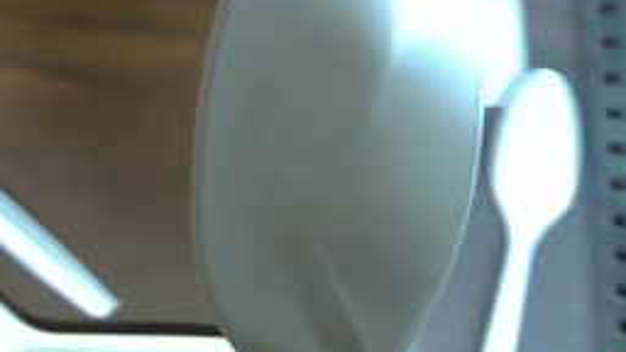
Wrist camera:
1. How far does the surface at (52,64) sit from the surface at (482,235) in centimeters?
16.7 cm.
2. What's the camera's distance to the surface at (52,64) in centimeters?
26.8 cm.
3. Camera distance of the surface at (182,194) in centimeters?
27.6 cm.
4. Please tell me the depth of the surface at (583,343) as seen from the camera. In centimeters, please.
31.0 cm.
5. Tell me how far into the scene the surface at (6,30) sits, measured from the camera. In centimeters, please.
26.5 cm.
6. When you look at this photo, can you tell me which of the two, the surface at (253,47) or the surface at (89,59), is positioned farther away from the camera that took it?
The surface at (89,59).
